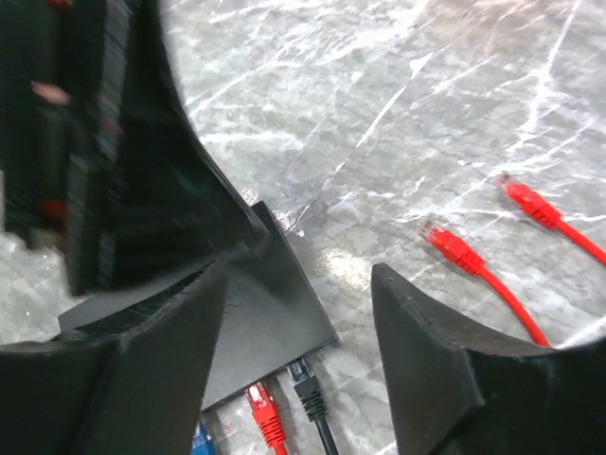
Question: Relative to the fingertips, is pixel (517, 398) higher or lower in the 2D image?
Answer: lower

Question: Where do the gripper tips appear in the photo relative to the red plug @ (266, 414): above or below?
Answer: above

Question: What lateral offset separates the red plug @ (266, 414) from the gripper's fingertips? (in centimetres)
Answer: 1.9 cm to the left

